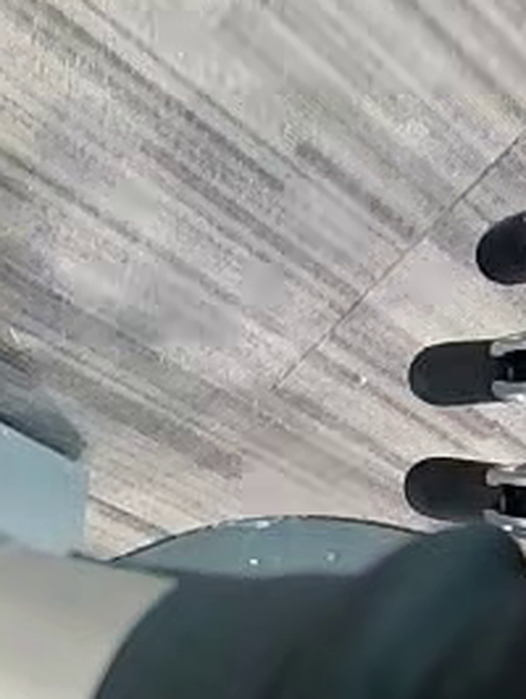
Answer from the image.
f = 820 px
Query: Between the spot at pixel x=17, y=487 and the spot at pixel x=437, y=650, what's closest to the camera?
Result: the spot at pixel x=437, y=650
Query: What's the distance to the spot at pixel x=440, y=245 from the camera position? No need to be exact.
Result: 64 cm
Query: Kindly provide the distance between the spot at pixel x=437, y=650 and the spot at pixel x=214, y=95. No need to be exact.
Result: 54 cm
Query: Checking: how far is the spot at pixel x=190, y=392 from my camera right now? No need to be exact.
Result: 70 cm
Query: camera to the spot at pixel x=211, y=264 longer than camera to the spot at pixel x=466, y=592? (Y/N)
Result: Y
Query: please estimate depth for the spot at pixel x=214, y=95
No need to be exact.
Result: 57 cm
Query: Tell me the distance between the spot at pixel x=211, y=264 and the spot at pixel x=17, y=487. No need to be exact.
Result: 23 cm
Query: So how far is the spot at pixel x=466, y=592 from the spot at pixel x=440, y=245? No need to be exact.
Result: 59 cm
